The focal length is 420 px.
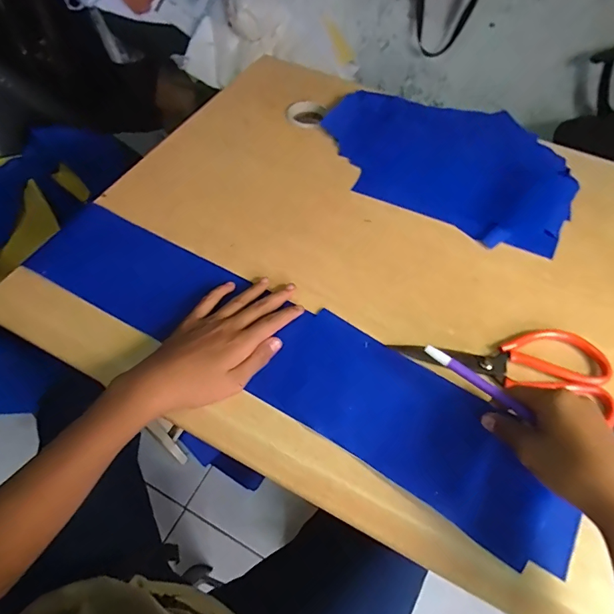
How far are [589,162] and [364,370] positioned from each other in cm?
46.9

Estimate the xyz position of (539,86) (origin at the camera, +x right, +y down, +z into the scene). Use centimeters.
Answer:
(73.5, -69.7, 134.6)

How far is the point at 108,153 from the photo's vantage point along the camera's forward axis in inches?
42.98

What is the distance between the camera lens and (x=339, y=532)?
0.547m

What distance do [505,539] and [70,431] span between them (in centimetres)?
36.6

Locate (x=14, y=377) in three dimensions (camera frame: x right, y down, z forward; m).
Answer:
(-0.590, 0.143, 0.859)

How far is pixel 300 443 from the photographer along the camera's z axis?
0.378m

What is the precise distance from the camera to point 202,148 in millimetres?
615

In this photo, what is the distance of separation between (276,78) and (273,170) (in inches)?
8.32

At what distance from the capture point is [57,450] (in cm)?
35.8

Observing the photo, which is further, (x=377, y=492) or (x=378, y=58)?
(x=378, y=58)

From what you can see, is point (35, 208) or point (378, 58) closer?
point (35, 208)

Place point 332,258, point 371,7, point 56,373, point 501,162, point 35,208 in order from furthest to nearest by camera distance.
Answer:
point 371,7 → point 35,208 → point 56,373 → point 501,162 → point 332,258

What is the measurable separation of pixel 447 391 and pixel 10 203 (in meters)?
1.068

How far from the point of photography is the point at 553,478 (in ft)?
1.007

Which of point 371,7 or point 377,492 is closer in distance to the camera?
point 377,492

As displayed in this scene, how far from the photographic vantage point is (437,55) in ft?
4.510

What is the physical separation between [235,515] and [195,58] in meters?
1.320

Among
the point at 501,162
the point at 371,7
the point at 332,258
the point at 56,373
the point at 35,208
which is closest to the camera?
the point at 332,258

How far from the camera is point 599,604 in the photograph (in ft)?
1.051

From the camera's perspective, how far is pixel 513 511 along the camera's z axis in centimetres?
34.6

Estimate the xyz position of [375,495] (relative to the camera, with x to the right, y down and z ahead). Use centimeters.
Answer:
(5.8, 16.0, 35.9)

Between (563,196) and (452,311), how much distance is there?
0.250 metres
